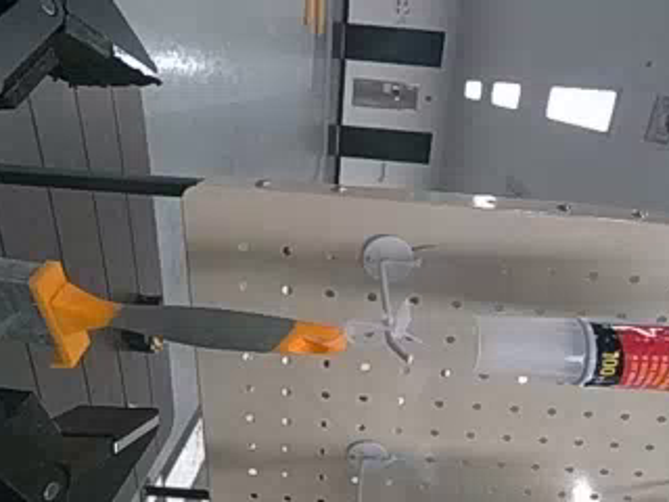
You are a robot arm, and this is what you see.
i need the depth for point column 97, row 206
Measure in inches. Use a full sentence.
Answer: Point column 97, row 206 has a depth from the camera of 26.4 in.
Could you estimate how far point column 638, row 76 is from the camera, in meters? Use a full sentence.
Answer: The depth of point column 638, row 76 is 2.259 m.
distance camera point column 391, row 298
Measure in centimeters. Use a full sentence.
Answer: Point column 391, row 298 is at a depth of 30.9 cm.
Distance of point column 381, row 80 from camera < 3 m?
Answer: no
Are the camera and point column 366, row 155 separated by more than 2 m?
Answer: yes
